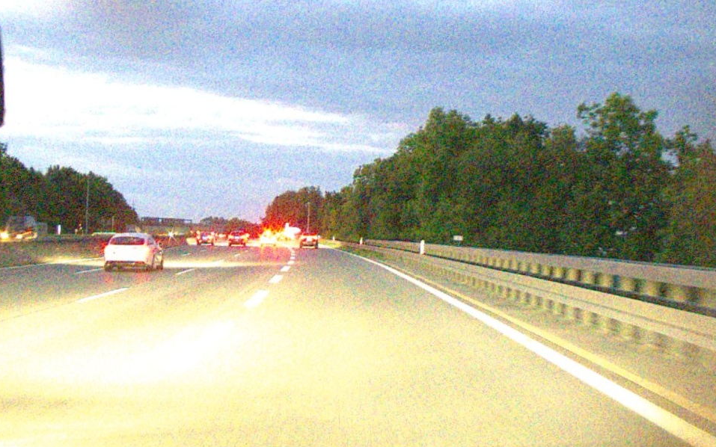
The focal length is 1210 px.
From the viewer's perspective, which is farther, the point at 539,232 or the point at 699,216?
the point at 539,232

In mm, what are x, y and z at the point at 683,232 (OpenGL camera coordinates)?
(17030, -445, -62972)

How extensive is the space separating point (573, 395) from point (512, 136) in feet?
218

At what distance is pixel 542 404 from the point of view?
1112cm

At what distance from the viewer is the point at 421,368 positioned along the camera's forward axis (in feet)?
46.0

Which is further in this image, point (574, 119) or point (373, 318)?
point (574, 119)

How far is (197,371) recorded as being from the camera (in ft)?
44.3

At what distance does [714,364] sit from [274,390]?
195 inches

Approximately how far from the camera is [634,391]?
39.7 feet

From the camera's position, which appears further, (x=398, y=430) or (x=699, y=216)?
(x=699, y=216)

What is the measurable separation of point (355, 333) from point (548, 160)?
2326 inches

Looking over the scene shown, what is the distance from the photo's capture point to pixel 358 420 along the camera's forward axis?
32.9ft

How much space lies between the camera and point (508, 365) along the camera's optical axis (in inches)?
570

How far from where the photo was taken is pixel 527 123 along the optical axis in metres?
76.4

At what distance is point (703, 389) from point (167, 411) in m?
5.07

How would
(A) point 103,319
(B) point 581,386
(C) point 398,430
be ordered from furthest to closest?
(A) point 103,319
(B) point 581,386
(C) point 398,430

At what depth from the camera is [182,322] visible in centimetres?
2088

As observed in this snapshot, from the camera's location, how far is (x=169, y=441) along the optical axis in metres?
8.98

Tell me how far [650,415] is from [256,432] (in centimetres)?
346

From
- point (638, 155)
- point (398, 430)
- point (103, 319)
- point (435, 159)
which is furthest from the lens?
point (435, 159)

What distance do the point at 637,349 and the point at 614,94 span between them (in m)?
59.7

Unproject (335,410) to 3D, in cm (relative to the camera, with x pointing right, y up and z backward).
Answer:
(-20, -157, -1063)

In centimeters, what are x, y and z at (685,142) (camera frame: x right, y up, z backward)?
(2099, 494, -7716)
